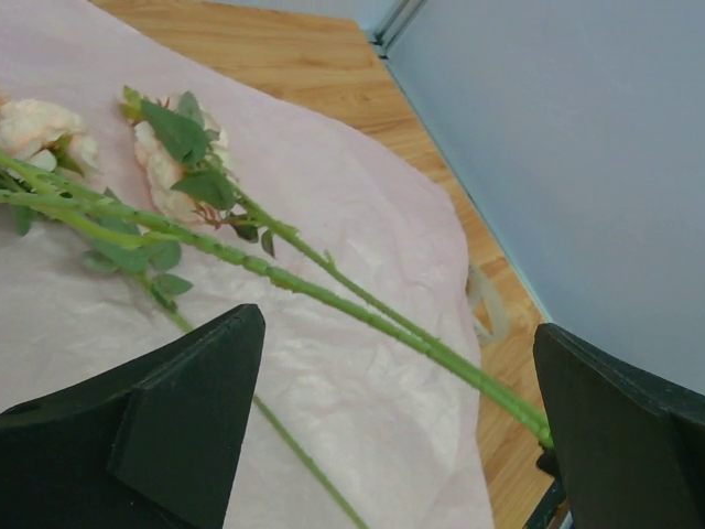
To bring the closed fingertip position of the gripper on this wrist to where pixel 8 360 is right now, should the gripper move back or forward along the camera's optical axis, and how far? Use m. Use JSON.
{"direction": "forward", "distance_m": 0.174}

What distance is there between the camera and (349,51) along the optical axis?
2.338 feet

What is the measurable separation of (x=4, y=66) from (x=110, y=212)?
0.166 meters

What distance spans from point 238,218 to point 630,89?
0.528 meters

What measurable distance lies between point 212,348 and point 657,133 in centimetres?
65.7

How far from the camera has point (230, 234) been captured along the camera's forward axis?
41.6 centimetres

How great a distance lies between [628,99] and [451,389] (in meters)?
0.445

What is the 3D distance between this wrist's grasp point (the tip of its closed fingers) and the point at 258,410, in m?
0.278

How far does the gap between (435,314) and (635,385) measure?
0.435 meters

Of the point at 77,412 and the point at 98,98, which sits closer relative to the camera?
the point at 77,412

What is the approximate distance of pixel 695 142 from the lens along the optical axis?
1.813 feet

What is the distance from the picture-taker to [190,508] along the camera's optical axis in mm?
103

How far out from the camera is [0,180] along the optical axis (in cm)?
34.6

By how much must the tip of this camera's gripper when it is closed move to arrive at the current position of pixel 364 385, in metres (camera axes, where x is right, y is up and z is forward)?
(-0.002, -0.095, 0.305)

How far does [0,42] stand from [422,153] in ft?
1.566

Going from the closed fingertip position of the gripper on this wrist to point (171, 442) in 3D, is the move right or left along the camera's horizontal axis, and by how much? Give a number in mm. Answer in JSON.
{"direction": "left", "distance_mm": 49}

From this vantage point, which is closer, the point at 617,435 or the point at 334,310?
the point at 617,435

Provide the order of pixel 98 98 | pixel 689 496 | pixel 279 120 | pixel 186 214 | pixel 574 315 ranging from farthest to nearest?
pixel 574 315, pixel 279 120, pixel 98 98, pixel 186 214, pixel 689 496

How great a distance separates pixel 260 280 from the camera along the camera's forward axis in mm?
447

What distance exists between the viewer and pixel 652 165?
59.3 centimetres

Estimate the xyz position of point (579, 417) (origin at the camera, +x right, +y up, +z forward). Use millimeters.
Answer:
(53, -36, 106)

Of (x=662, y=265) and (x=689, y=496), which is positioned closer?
(x=689, y=496)

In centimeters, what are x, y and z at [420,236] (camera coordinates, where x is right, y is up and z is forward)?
(8.2, 3.4, 56.9)

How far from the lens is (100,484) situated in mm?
74

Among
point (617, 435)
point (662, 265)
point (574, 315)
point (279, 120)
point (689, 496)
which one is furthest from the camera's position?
point (574, 315)

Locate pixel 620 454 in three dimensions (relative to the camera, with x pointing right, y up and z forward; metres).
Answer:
(0.051, -0.036, 0.086)

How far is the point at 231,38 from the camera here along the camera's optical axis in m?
0.586
